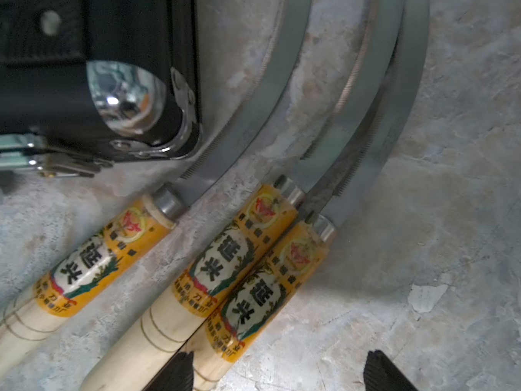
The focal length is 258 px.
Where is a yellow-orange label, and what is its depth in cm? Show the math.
Position in the image: (91, 270)
Opposite edges: (43, 307), (151, 216)
Size in pixels = √((151 - 43)² + (307 - 216)²) = 141 px
True size ≈ 6.3 cm
Distance from the camera = focal length · true size / size in pixels = 258 · 6.3 / 141 = 11.5 cm
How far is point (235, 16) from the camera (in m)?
0.133
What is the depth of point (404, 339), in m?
0.136
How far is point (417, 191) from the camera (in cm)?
13.4
